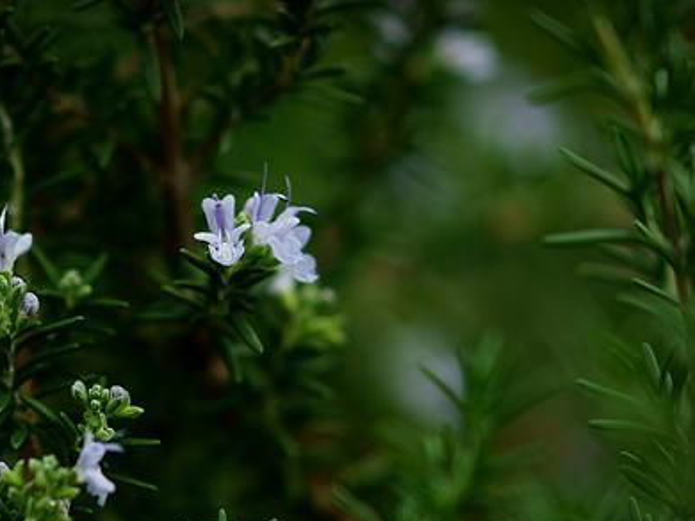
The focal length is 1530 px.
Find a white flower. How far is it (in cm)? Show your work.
Position in the image: (282, 236)
Endpoints: (259, 191), (309, 282)
Apparent span = sqrt((309 - 259)^2 + (282 - 191)^2) = 104 px
True span ≈ 2.1 cm
Distance from the camera = focal length * true span / apparent span = 1530 * 2.1 / 104 = 30.9 cm
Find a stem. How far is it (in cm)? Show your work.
Position in the image: (651, 145)
Endpoints: (601, 16), (686, 313)
Apparent span = sqrt((686 - 601)^2 + (313 - 16)^2) = 309 px
True span ≈ 7.4 cm
Distance from the camera = focal length * true span / apparent span = 1530 * 7.4 / 309 = 36.6 cm
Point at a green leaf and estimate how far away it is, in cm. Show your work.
Position in the image: (592, 238)
Endpoints: (542, 239), (638, 236)
Apparent span = sqrt((638 - 542)^2 + (239 - 236)^2) = 96 px
True span ≈ 2.1 cm
Distance from the camera = focal length * true span / apparent span = 1530 * 2.1 / 96 = 33.5 cm
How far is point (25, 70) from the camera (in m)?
0.346
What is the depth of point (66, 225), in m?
0.382
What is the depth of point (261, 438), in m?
0.388
